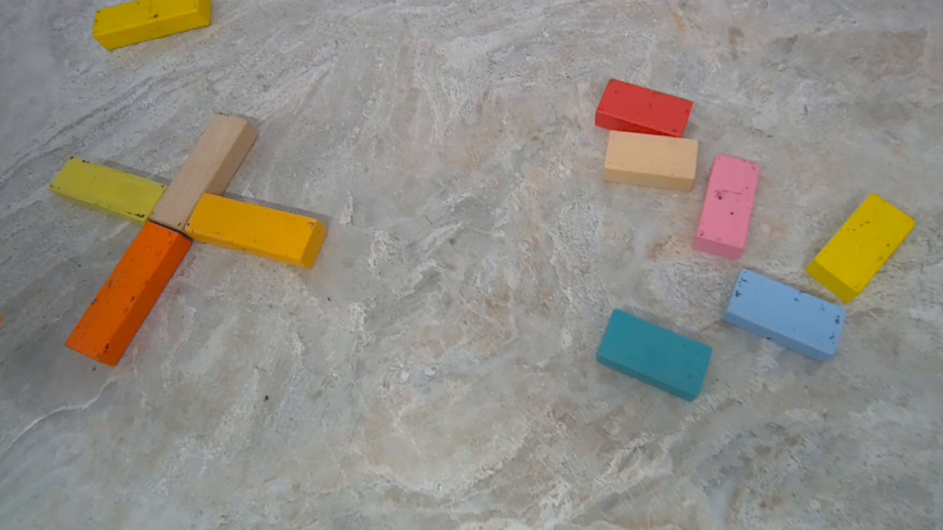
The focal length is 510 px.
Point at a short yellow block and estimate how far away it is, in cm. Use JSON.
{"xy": [231, 223], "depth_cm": 34.3}
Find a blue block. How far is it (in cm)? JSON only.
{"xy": [641, 350], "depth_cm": 29.4}
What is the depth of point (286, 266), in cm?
34.5
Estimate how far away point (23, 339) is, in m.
0.341
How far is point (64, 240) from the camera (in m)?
0.367
